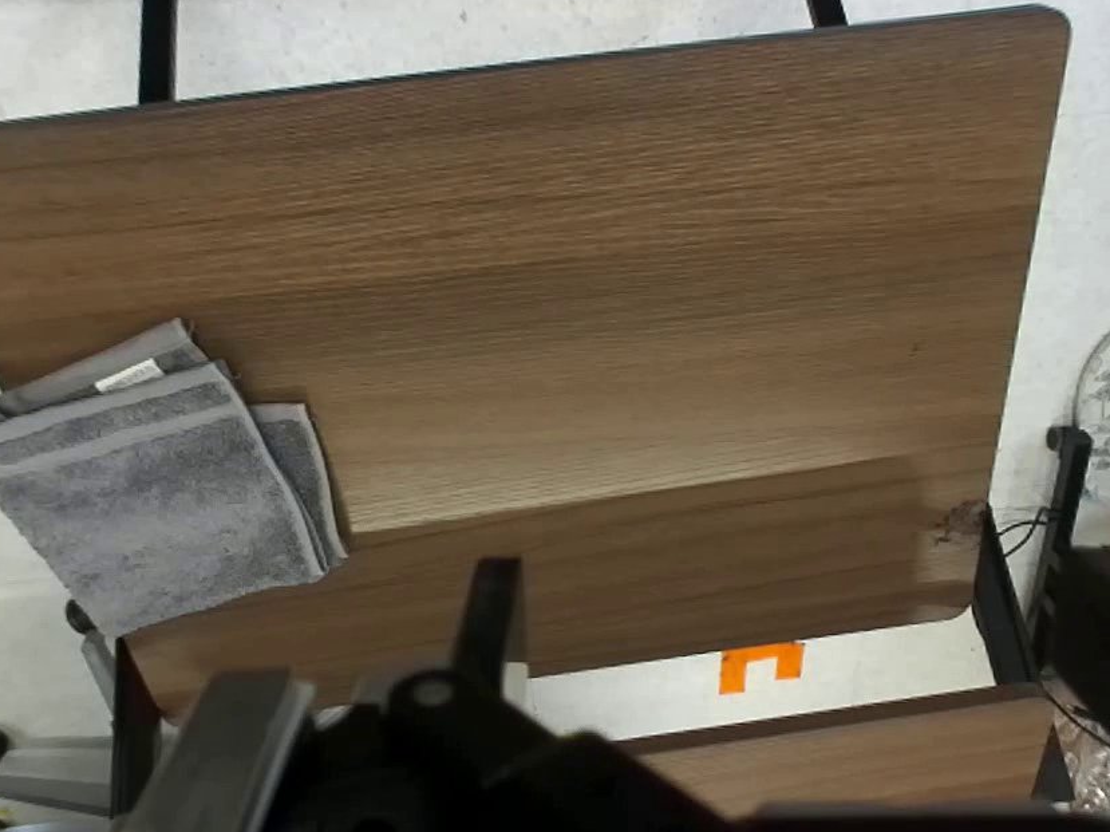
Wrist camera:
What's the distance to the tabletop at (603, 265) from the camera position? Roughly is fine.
Around 55cm.

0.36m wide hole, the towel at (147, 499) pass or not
Yes.

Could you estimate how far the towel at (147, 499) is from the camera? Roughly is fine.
Around 58cm.

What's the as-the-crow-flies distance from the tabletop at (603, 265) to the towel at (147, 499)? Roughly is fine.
Around 30cm.

